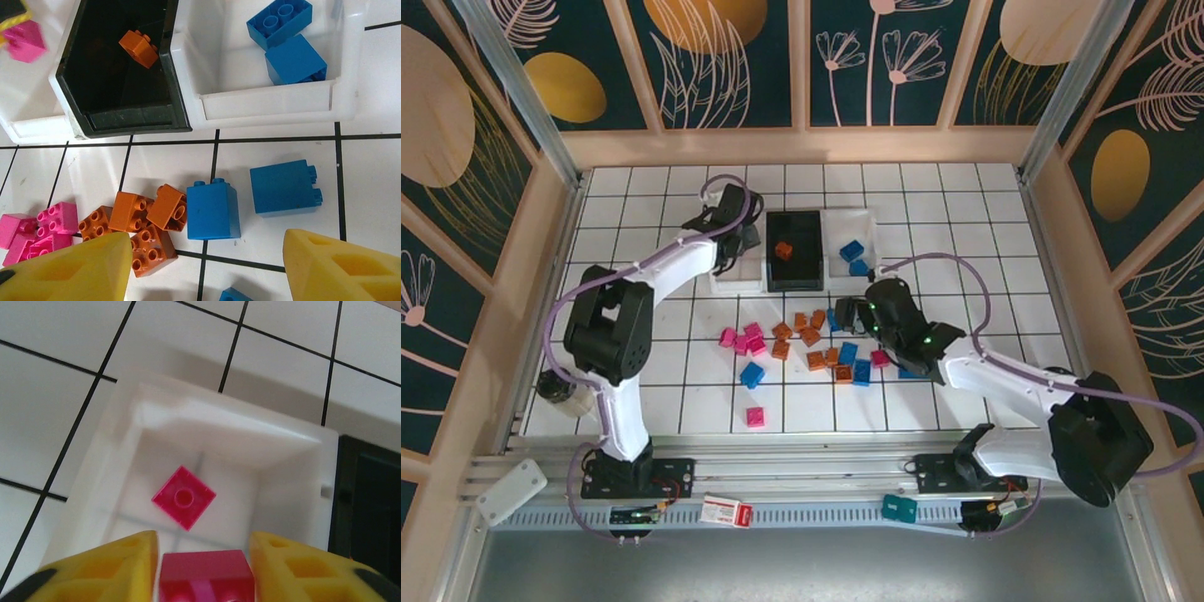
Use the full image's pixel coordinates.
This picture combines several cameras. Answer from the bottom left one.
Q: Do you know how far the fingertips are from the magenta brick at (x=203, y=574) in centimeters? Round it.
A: The Euclidean distance from the gripper fingertips to the magenta brick at (x=203, y=574) is 1 centimeter.
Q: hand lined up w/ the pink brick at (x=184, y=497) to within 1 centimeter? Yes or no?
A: No.
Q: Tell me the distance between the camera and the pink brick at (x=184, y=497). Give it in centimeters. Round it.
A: The camera depth at the pink brick at (x=184, y=497) is 17 centimeters.
